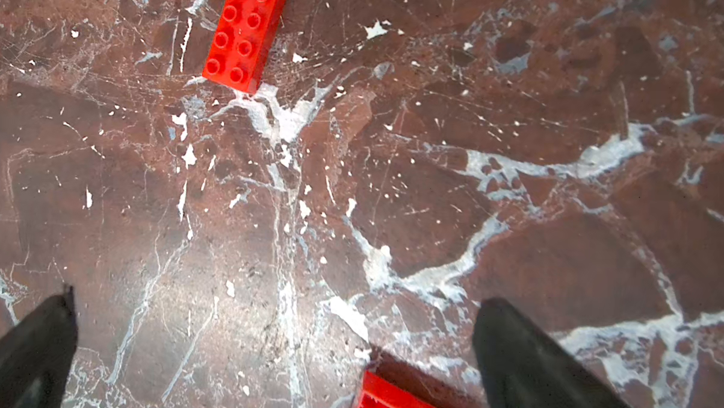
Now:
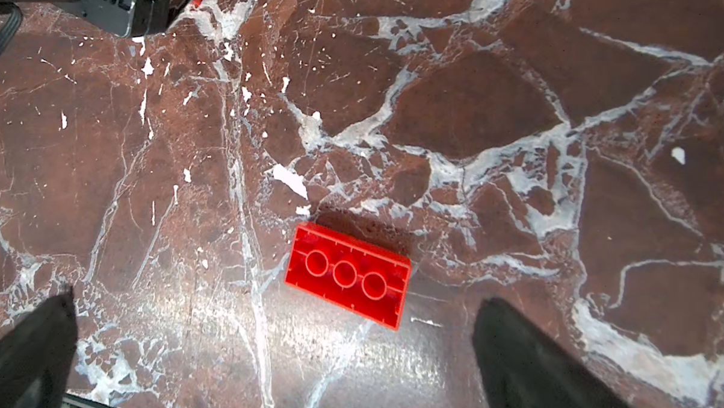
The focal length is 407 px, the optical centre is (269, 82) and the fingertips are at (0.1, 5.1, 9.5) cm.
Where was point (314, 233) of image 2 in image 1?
[382, 402]
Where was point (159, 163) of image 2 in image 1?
[199, 268]
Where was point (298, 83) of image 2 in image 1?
[367, 209]
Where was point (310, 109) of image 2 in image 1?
[379, 242]
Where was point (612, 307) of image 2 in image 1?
out of view
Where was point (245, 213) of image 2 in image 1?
[295, 344]
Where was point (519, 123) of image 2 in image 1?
[622, 304]
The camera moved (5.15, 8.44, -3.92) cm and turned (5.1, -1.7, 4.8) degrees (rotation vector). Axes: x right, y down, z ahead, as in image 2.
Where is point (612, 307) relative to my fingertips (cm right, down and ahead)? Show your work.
In image 1: out of view, so can't triangulate
Depth by eye ≈ 20.4 cm
Right of the camera ≈ 17.3 cm
Down from the camera ≈ 10.5 cm
From the fingertips = (right, down, depth) − fingertips = (17.3, 10.5, 20.4) − (0.1, 5.1, 9.5) = (17.2, 5.4, 10.9) cm
Would the fingertips close on that exact spot? no
